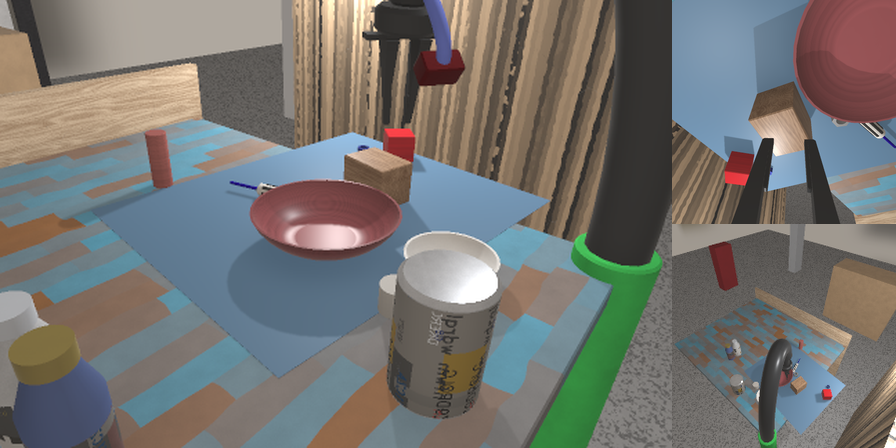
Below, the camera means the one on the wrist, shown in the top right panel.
Comparing the block near (781, 118) with the screwdriver near (877, 131), the nearer to the camera is the block.
The distance from the camera to the bowl near (869, 57) is 197 mm.
In camera coordinates, the cube near (739, 168) has a depth of 312 mm.
In camera coordinates, the point at (757, 81) has a depth of 233 mm.
When the point at (741, 36) and the point at (731, 103) are compared by distance to the camera, the closer is the point at (741, 36).
Measured from the camera, the closer of the point at (853, 74) and the point at (842, 157) is the point at (853, 74).
